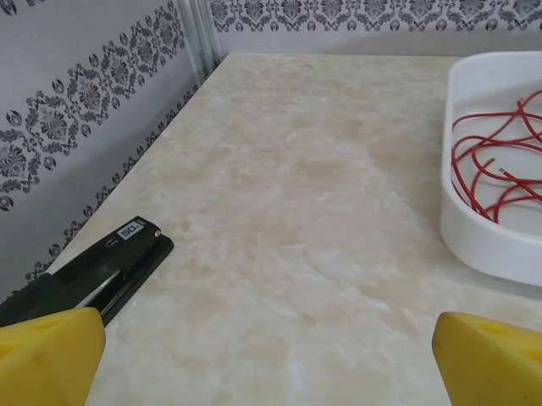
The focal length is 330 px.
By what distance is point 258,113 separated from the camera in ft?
1.429

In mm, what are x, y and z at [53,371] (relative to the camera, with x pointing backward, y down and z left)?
(-75, 38, 48)

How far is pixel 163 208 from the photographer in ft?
1.118

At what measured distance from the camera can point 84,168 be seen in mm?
393

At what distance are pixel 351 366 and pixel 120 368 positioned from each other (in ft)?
0.532

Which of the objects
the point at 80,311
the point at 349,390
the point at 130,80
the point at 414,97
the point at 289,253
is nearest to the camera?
the point at 80,311

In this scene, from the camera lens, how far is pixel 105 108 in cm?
40.9

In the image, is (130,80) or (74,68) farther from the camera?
(130,80)

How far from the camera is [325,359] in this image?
0.223m

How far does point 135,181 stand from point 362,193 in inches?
9.73

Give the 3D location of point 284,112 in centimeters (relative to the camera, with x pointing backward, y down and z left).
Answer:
(-42.9, -12.1, -2.4)

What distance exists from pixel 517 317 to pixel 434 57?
1.277 ft

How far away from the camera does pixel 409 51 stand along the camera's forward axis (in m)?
0.483

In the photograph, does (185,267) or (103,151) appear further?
(103,151)

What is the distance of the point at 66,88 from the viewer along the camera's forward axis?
355 mm

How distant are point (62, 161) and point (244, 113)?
0.222 m

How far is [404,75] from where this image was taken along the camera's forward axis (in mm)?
452
